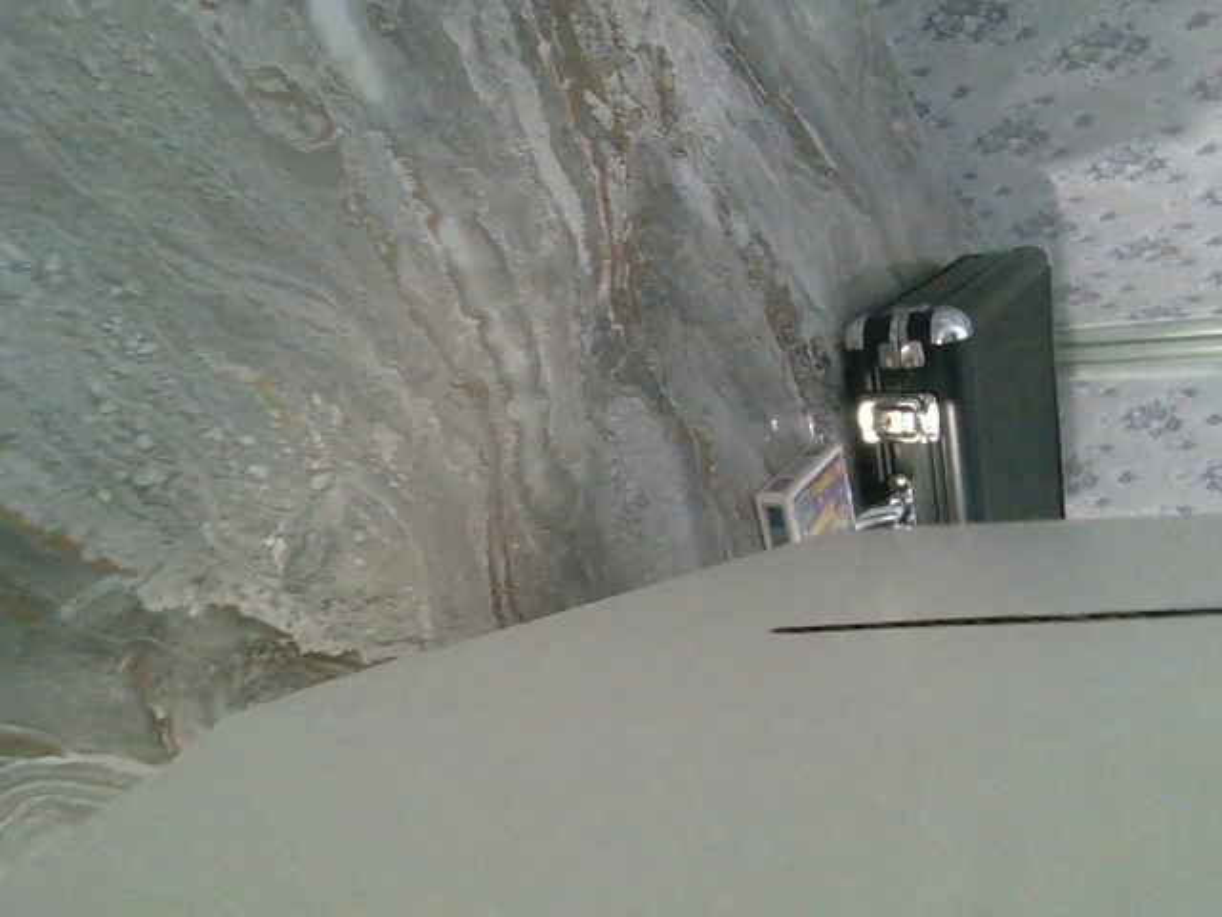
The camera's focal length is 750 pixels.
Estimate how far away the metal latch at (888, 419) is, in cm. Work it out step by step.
True size ≈ 4.1 cm
Opposite edges: (858, 419), (940, 419)
Size in pixels = 940 − 858 = 82 px
Depth = focal length × true size / size in pixels = 750 × 4.1 / 82 = 37.5 cm
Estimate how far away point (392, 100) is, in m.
0.200
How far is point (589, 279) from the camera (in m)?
0.260
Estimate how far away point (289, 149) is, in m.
0.180
